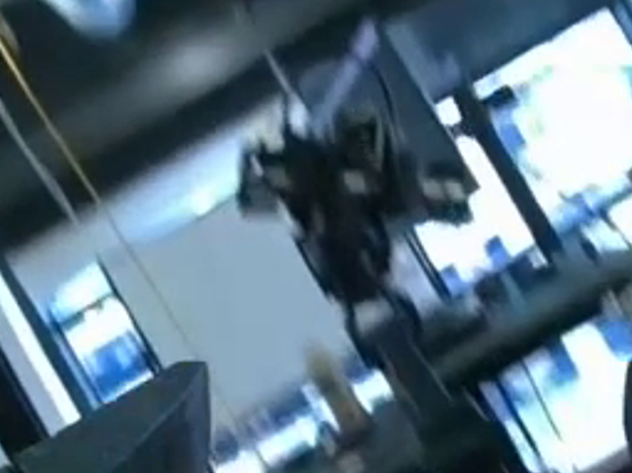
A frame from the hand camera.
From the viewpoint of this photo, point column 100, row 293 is 3.60 meters away.
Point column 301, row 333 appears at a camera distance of 3.45 meters.
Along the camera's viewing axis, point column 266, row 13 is 3.58 meters out.
